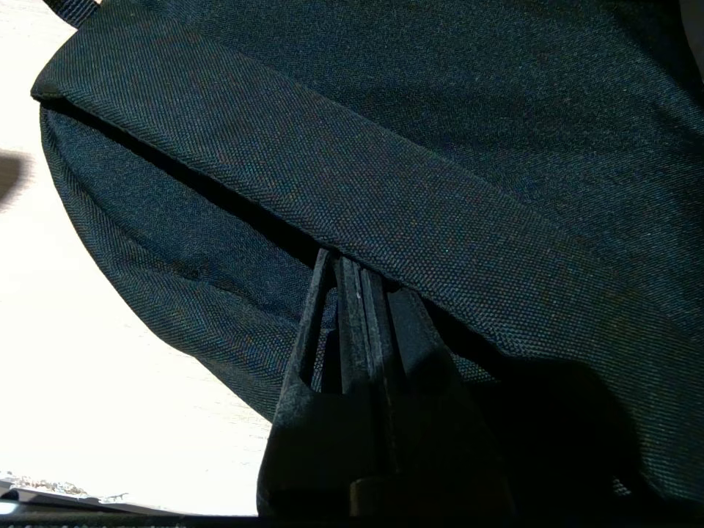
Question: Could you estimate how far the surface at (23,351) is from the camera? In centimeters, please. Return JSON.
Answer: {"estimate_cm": 19.6}

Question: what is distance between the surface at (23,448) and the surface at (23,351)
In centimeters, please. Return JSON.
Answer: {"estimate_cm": 4.2}

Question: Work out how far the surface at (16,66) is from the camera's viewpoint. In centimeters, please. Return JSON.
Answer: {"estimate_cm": 30.2}

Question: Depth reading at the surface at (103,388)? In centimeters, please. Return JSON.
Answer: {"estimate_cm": 19.1}

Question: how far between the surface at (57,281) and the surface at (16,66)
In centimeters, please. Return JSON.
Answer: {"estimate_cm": 18.7}

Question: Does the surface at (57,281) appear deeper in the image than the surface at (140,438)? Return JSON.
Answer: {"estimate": true}

